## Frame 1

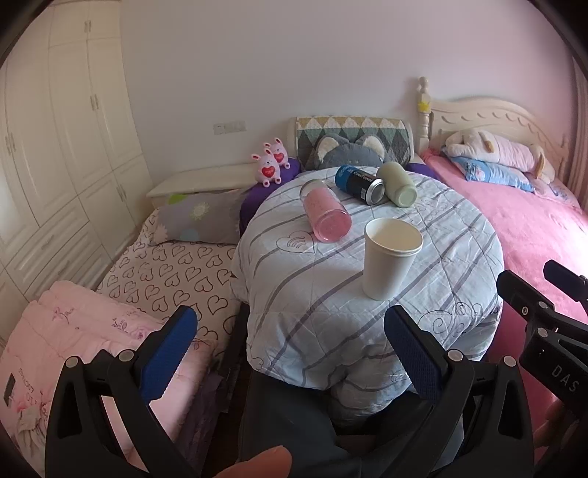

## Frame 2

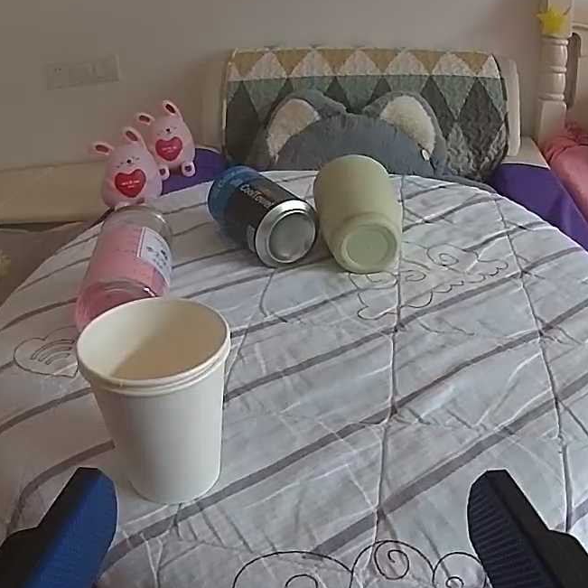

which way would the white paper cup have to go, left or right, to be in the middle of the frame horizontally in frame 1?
Left.
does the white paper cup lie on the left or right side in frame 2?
Left.
